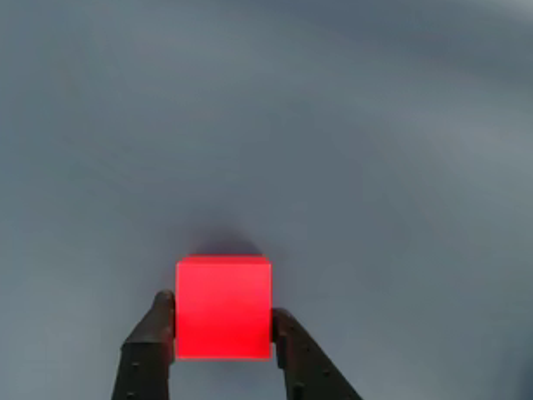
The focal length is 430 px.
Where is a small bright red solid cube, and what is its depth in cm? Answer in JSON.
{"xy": [221, 303], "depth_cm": 14.0}
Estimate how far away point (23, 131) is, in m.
0.164
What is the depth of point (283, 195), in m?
0.164
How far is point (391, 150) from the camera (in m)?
0.165
